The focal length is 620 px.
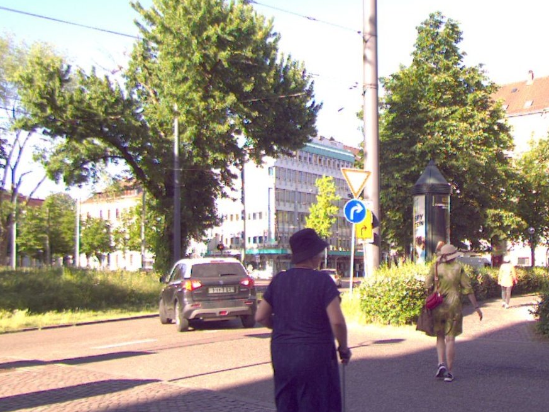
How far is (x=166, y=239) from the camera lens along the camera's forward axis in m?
43.0

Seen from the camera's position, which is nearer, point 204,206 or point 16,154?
point 204,206

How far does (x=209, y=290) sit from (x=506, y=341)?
20.3 ft

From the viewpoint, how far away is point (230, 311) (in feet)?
44.5

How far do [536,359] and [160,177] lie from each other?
127 ft

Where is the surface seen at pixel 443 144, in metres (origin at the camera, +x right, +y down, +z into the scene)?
(7.33, -2.58, 26.35)

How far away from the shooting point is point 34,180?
5968 cm

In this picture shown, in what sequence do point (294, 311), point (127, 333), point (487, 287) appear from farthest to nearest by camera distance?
point (487, 287) → point (127, 333) → point (294, 311)

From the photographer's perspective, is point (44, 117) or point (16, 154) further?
point (16, 154)

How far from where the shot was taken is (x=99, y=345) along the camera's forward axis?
35.7 feet

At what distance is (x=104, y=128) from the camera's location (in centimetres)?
4009

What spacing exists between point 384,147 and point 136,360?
67.2 ft

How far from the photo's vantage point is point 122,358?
29.6ft

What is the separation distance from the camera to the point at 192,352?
31.0 ft

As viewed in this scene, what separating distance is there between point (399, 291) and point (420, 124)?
15.5 meters

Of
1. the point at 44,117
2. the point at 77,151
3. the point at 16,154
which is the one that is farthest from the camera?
the point at 16,154

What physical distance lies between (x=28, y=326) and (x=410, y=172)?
18947mm

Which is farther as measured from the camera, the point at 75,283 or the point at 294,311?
the point at 75,283

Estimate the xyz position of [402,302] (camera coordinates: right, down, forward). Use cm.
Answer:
(288, 206, 1354)

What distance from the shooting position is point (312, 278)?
3673mm

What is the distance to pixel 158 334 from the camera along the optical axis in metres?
12.3

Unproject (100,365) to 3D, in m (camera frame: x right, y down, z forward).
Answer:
(-2.32, 2.08, 8.57)

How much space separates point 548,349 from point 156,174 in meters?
38.0
